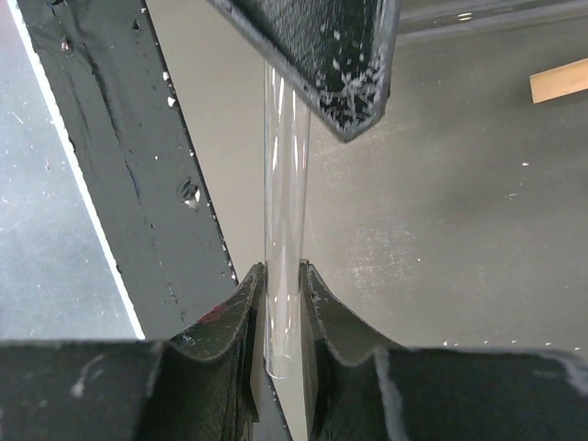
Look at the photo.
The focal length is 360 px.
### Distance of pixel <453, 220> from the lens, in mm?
196 millimetres.

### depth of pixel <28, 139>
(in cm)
31.8 centimetres.

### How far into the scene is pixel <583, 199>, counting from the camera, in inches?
6.7 inches.

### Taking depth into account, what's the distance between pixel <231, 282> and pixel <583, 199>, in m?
0.218 metres.

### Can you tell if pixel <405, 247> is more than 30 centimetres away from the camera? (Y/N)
N.

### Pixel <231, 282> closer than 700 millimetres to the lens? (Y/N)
Y.

